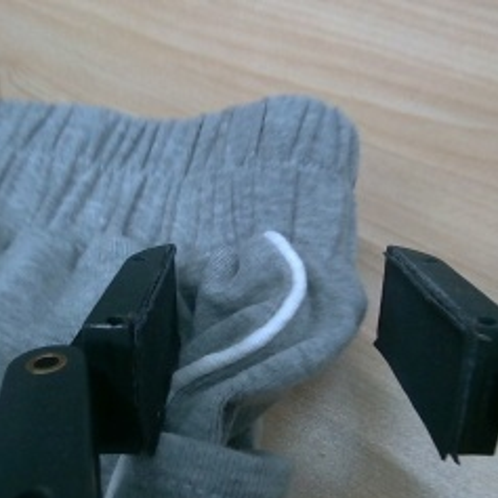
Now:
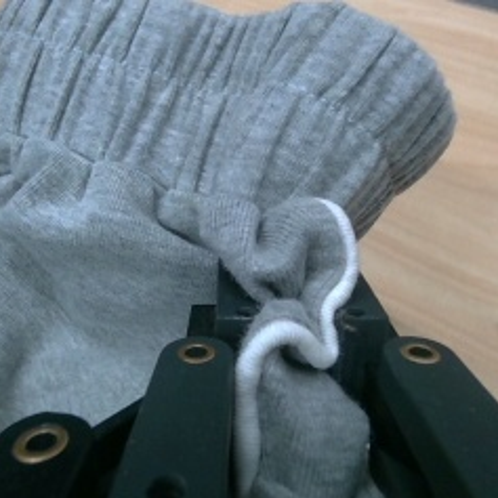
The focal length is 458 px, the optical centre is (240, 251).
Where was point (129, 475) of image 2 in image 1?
on the gripper
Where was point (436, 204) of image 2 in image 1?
[471, 215]
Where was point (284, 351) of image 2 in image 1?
moved
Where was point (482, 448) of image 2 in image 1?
on the gripper
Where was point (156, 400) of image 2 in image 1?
on the gripper
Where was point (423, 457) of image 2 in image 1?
on the gripper
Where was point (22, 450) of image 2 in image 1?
on the gripper
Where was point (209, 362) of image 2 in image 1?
on the gripper
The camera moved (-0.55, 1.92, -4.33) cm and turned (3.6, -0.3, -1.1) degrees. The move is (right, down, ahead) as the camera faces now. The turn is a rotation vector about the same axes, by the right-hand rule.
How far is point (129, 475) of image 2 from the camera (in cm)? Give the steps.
In image 1: it moves with the camera, so can't triangulate
Depth by eye ≈ 4.7 cm
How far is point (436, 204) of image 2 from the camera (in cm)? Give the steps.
In image 1: (471, 215)
Lens distortion: small
With the camera's turn undone = (471, 215) rotated by (-3.6, 0.3, 1.1) degrees = (474, 248)
Parallax in y = 248 - 204 = 44 px
Pixels from centre = 248 - 251 = -3 px
Depth = (focal length × move down - pixels from centre × move ahead) / parallax = (458 × 1.92 - (-3) × (-4.33)) / 44 = (879.36 - 12.99) / 44 = 866.37 / 44 = 19.7 cm
